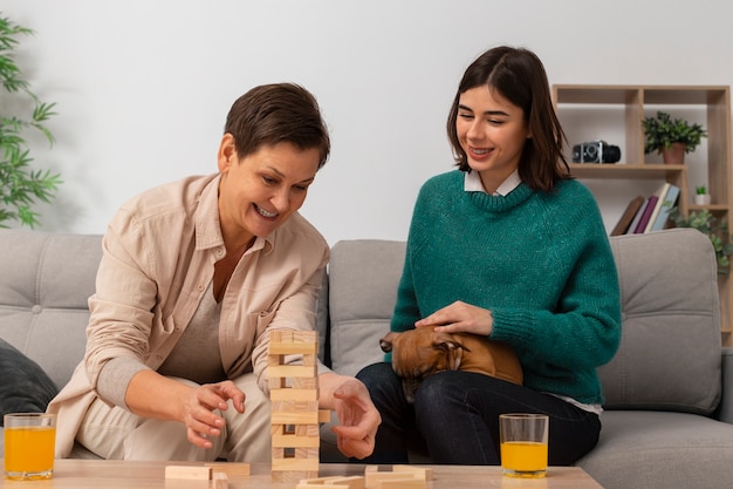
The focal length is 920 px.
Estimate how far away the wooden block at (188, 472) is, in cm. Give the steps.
Edge pixels: (164, 472), (212, 474)
Actual size ≈ 6.8 cm
Apparent size = sqrt((212 - 164)^2 + (474 - 472)^2) = 48 px
Distance from the camera = focal length * actual size / apparent size = 920 * 6.8 / 48 = 130.3 cm
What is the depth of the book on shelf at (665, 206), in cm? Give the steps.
Edge pixels: (673, 185), (658, 230)
Actual size ≈ 20.7 cm
Apparent size = sqrt((673 - 658)^2 + (230 - 185)^2) = 47 px
Distance from the camera = focal length * actual size / apparent size = 920 * 20.7 / 47 = 405.2 cm
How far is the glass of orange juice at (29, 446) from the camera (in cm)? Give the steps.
Edge pixels: (29, 413), (29, 480)
Actual size ≈ 9.5 cm
Apparent size = 480 - 413 = 67 px
Distance from the camera = focal length * actual size / apparent size = 920 * 9.5 / 67 = 130.4 cm
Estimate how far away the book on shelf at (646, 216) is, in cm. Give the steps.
Edge pixels: (655, 195), (638, 233)
Actual size ≈ 18.4 cm
Apparent size = sqrt((655 - 638)^2 + (233 - 195)^2) = 42 px
Distance from the camera = focal length * actual size / apparent size = 920 * 18.4 / 42 = 403.0 cm
